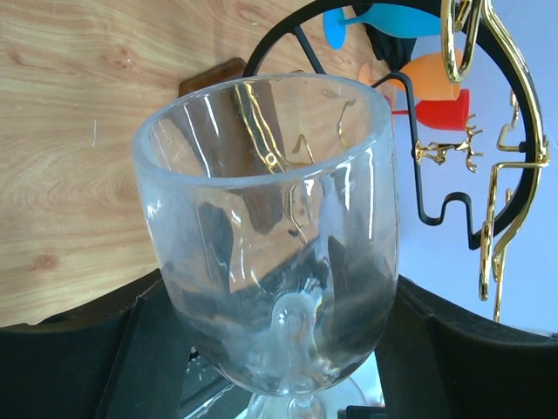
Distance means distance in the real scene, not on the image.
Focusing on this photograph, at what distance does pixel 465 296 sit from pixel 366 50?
62.1 centimetres

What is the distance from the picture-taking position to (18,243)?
0.772 feet

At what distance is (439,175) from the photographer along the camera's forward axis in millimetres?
825

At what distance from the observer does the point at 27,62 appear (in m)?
0.227

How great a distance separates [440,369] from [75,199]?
0.915ft

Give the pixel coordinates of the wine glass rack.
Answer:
(449, 39)

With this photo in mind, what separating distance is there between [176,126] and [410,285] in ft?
0.280

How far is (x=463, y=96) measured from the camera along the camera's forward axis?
66.8cm

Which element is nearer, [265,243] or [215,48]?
[265,243]

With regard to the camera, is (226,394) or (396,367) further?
(226,394)

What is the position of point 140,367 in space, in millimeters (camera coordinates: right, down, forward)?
(-32, 34, 74)

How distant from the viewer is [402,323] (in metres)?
0.085

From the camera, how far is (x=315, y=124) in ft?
0.376

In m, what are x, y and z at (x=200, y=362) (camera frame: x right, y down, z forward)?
(-0.097, 0.173, 0.390)

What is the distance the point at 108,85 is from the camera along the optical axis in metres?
0.272

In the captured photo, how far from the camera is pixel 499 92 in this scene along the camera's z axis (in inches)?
29.03

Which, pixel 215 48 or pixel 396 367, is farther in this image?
pixel 215 48

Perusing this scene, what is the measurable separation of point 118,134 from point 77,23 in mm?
84
